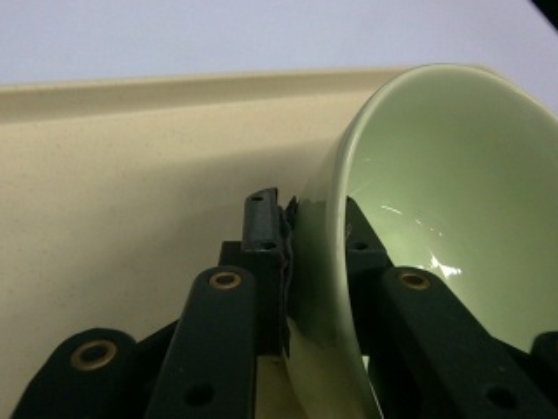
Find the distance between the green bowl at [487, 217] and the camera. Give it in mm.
about 173 mm
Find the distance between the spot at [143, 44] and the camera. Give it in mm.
about 173 mm
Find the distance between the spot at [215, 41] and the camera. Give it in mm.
about 194 mm
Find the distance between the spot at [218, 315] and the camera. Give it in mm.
about 62 mm
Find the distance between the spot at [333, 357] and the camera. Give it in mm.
about 73 mm
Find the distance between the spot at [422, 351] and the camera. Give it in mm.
about 56 mm
